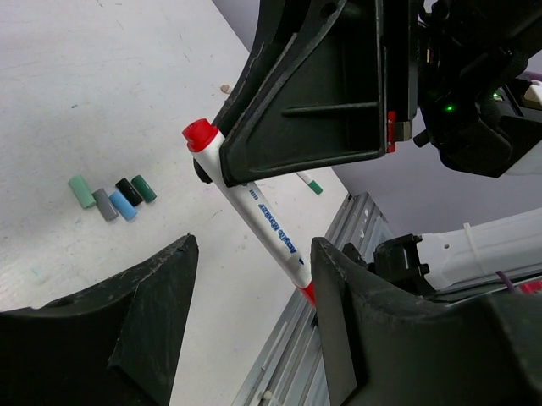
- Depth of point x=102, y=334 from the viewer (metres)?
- 0.065 metres.
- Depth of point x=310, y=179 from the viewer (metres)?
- 0.617 metres.
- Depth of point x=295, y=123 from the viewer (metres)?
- 0.134 metres.
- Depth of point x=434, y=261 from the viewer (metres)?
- 0.423 metres.
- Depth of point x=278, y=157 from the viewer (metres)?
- 0.130 metres.
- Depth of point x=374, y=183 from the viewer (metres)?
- 0.755 metres.
